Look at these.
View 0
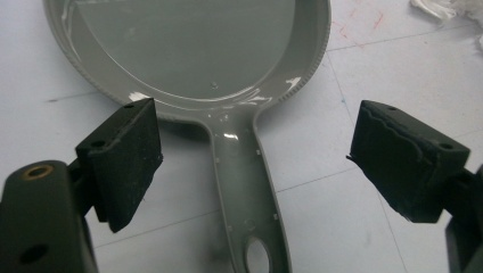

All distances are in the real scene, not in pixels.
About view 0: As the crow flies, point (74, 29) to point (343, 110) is 19 centimeters.
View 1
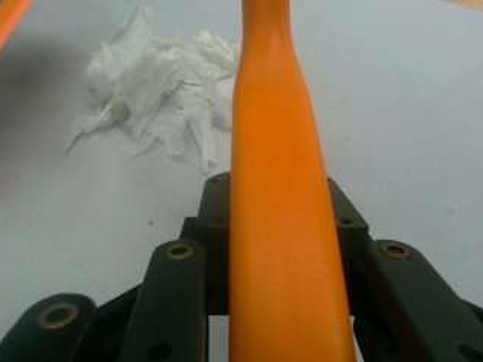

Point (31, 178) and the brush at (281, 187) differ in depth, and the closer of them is the brush at (281, 187).
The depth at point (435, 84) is 26 centimeters.
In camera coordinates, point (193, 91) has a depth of 26 centimeters.
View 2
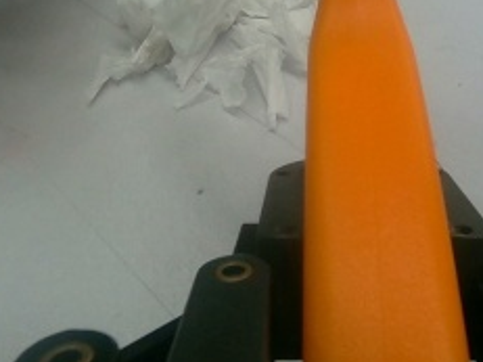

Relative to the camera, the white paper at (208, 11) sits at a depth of 25 centimeters.
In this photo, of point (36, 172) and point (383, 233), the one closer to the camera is point (383, 233).
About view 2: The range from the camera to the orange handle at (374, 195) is 8 centimeters.
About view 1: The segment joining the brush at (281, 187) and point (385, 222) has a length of 13 centimeters.
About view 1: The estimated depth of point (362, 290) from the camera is 8 centimeters.
